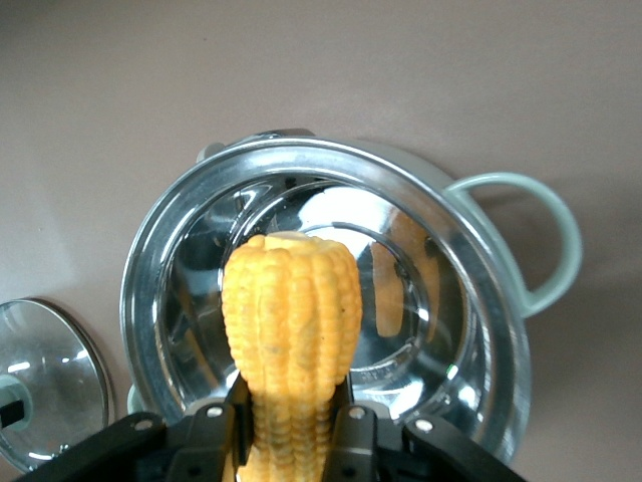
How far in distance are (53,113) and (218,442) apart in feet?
1.511

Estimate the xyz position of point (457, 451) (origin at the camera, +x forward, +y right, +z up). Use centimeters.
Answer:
(9.9, 3.4, -5.3)

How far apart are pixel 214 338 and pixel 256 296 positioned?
0.181 m

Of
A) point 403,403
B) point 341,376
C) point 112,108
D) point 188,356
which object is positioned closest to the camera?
point 341,376

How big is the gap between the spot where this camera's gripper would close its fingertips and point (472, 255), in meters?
0.095

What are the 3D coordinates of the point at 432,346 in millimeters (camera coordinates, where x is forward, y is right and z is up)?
(288, 81, -78)

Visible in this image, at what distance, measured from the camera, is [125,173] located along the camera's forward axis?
40.1 centimetres

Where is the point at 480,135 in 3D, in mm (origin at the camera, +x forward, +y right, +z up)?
(284, 116, 79)

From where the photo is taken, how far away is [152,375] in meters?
0.249

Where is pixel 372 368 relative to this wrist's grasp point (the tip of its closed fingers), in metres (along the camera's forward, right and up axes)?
(0.153, 0.051, -0.043)

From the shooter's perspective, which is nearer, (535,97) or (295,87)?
(535,97)

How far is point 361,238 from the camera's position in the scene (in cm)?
30.0

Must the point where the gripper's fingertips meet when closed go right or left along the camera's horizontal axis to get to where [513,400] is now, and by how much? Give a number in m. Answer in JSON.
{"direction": "right", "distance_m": 0.097}

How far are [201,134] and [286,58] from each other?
0.106 metres

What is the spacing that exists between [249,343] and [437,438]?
6.1 cm

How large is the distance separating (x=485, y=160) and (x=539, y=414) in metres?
0.202

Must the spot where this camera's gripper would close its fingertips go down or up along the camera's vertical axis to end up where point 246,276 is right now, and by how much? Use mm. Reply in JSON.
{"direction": "up", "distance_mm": 49}

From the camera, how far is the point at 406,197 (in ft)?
0.592

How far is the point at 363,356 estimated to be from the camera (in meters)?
0.320

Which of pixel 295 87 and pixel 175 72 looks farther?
pixel 175 72

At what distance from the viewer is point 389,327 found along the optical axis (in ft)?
1.011

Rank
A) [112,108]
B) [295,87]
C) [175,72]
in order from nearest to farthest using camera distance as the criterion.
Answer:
[295,87], [175,72], [112,108]

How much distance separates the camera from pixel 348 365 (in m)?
0.134

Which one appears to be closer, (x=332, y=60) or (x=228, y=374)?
(x=228, y=374)

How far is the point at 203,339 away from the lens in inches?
10.90

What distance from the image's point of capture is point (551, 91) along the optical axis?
265 millimetres

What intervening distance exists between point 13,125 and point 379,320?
0.470 metres
